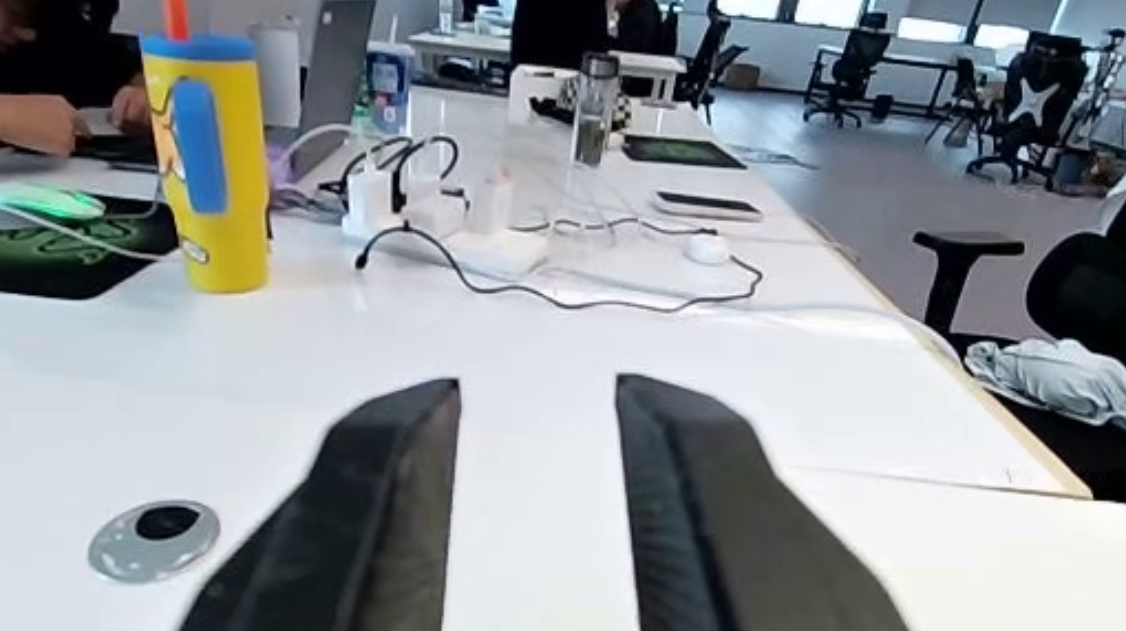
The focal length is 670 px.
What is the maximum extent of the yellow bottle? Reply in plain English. My estimate is 0.202 meters.
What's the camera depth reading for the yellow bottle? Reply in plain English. The camera is 0.514 meters from the yellow bottle.
